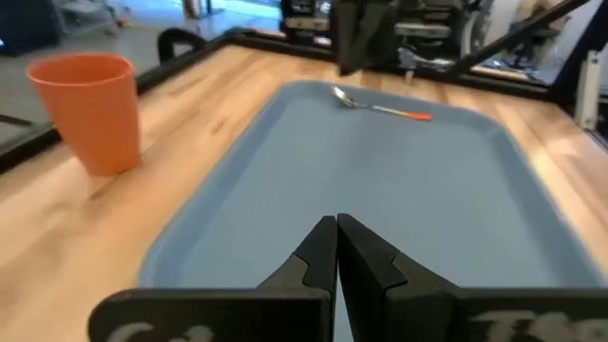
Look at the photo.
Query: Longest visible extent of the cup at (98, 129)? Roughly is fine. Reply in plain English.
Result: I'd say 12 cm.
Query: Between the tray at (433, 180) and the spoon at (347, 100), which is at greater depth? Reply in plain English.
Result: The spoon is more distant.
